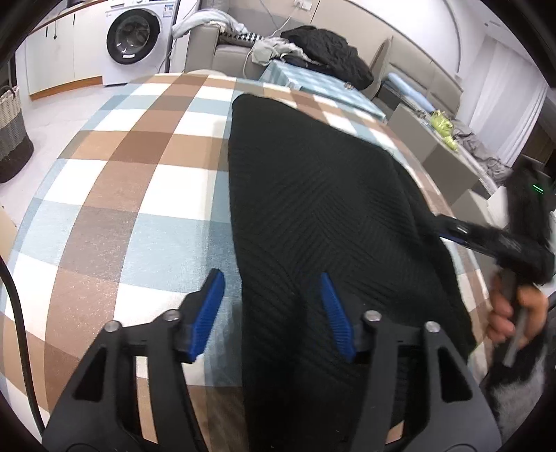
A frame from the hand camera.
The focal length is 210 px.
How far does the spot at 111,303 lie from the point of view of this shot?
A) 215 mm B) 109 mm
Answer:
B) 109 mm
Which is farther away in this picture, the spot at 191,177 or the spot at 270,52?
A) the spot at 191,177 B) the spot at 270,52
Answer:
B) the spot at 270,52
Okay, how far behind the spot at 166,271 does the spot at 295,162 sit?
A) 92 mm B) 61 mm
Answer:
B) 61 mm
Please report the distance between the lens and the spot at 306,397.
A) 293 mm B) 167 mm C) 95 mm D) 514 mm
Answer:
C) 95 mm
